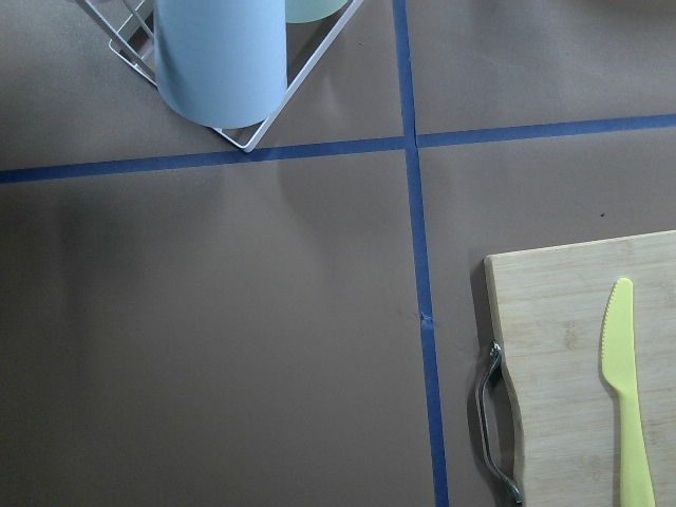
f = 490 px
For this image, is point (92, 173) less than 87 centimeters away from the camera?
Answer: yes
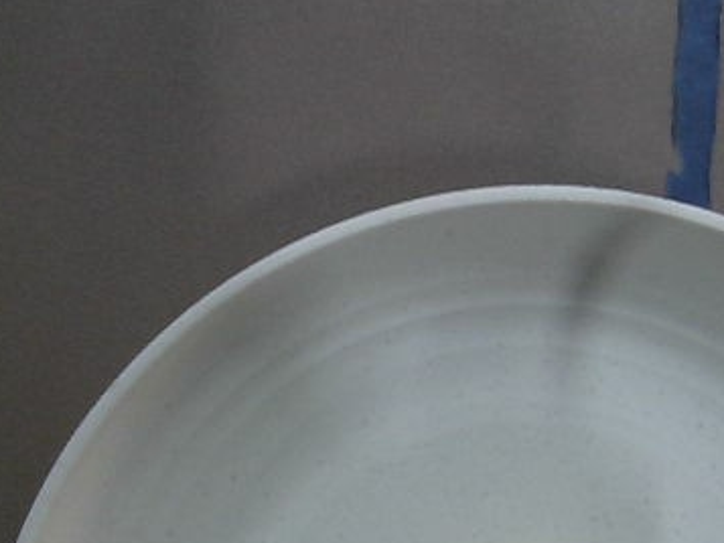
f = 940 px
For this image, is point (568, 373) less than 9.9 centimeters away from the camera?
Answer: no
